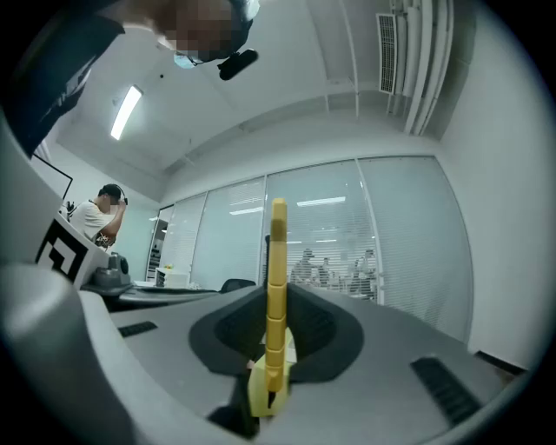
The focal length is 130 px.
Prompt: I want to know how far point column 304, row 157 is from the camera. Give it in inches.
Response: I'd estimate 59.3 in.

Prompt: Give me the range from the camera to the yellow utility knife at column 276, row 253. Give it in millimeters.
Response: Roughly 104 mm.

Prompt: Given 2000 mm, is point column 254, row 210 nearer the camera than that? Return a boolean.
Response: true

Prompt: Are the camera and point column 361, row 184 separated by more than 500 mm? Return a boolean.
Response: true

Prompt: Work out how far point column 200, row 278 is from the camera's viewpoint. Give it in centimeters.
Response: Somewhere near 143.6 cm.

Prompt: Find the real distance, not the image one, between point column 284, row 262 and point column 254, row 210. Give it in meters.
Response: Roughly 1.416 m in a straight line.

